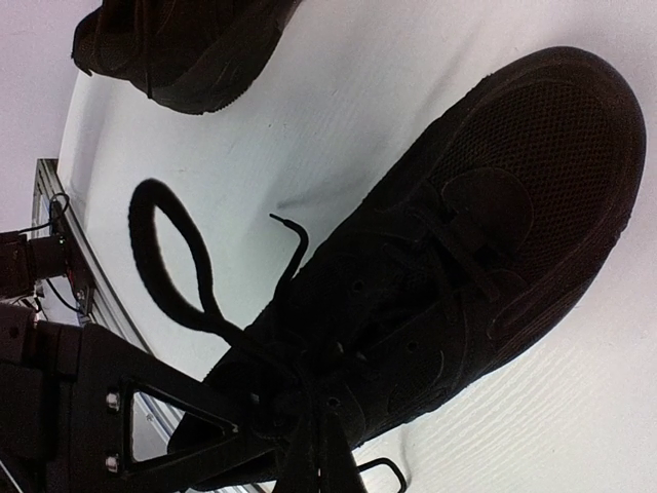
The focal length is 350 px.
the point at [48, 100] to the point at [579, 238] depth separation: 32.4 cm
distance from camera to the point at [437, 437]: 19.1 cm
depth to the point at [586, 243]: 9.3 cm
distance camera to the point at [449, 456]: 18.9 cm
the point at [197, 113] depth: 23.6 cm
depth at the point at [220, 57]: 19.2 cm
